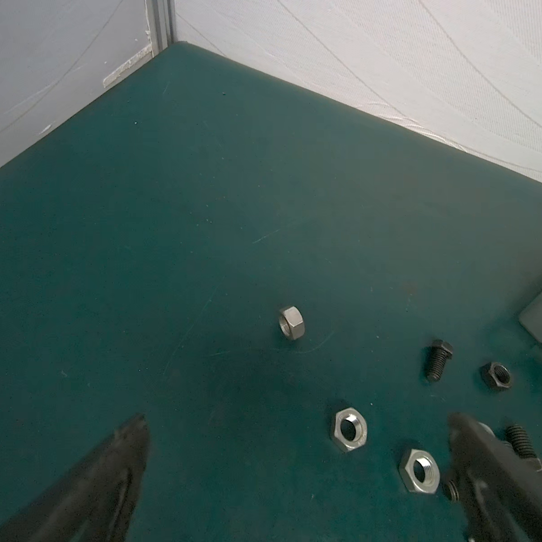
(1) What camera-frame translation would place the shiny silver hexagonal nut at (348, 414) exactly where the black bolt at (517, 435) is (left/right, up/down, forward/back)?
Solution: Right by 0.135 m, down by 0.024 m, forward by 0.017 m
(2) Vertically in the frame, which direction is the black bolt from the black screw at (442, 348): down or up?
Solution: Down
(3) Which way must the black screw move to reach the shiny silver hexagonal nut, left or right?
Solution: Left
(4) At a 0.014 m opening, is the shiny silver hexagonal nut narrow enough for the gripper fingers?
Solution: No
